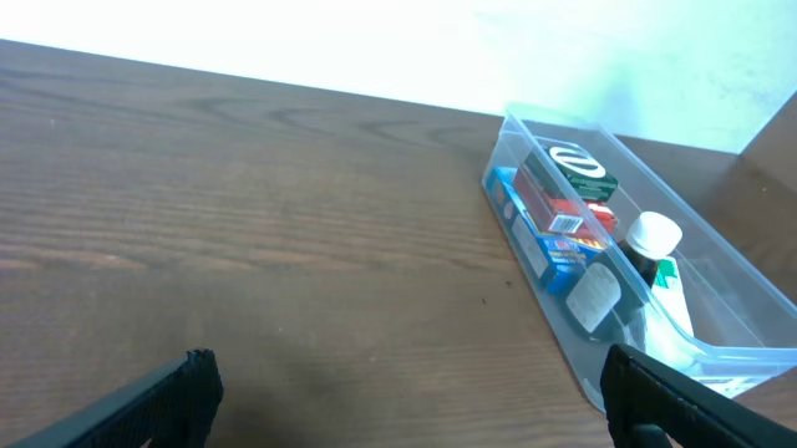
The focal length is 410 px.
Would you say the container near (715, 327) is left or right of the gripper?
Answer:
Right, that's it.
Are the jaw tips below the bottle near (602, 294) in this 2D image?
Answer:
Yes.
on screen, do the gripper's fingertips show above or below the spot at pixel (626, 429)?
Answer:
The gripper's fingertips appear above the spot at pixel (626, 429) in the image.
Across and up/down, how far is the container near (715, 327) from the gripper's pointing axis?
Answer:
Go 25.9 centimetres to the right and 14.9 centimetres down.
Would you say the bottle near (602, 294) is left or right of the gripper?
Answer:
Right, that's it.
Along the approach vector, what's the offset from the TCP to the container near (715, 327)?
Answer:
It's 18.8 centimetres.
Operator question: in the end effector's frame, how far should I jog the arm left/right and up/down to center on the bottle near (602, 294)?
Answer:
The in-plane displacement from the gripper axis to the bottle near (602, 294) amounts to 15.2 centimetres to the right and 10.9 centimetres down.
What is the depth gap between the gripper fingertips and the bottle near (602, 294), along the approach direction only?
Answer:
17.9 centimetres more.
